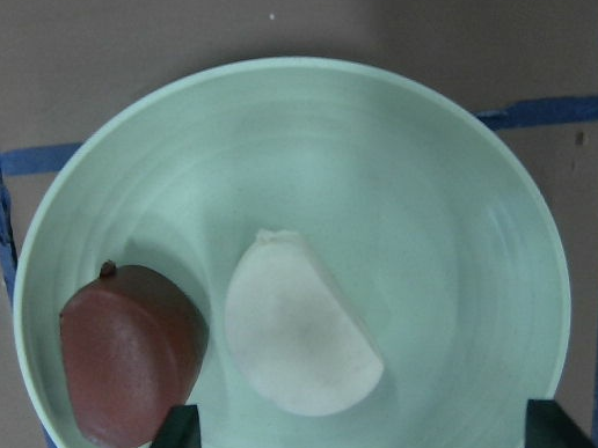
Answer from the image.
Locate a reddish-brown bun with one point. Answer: <129, 369>
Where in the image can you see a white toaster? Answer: I can't spot any white toaster.
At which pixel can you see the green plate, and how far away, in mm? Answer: <454, 200>, 198 millimetres
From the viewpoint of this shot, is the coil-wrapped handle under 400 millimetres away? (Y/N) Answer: I can't spot any coil-wrapped handle.
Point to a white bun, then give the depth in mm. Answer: <301, 338>, 185 millimetres
